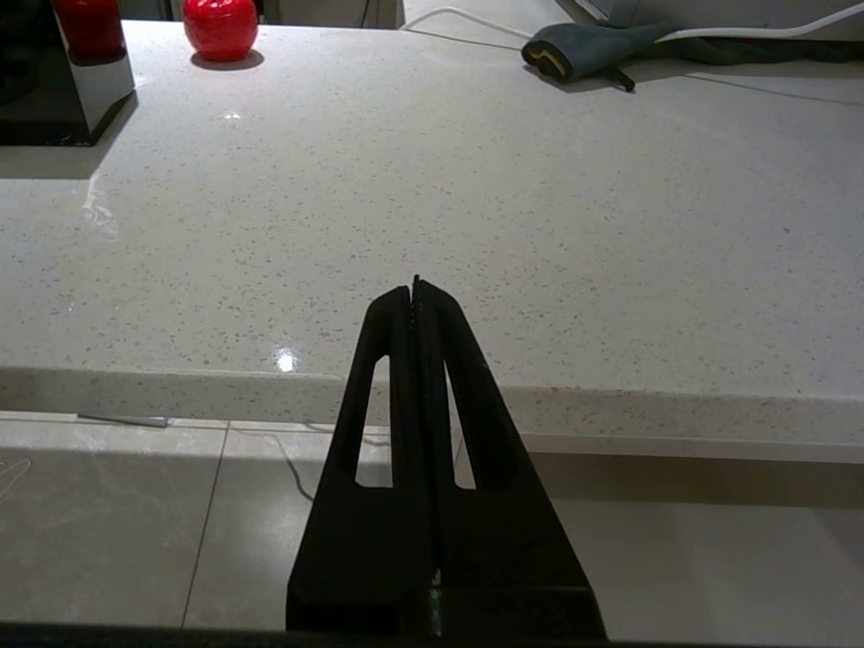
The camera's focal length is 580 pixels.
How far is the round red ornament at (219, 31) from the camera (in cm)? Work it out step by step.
Real span ~ 7.3 cm
Edges: (185, 31), (257, 31)
Apparent span = 257 - 185 = 72 px
Distance from the camera = focal length * real span / apparent span = 580 * 7.3 / 72 = 58.8 cm
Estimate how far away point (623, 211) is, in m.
0.431
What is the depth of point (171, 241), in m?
0.378
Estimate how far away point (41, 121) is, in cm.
46.3
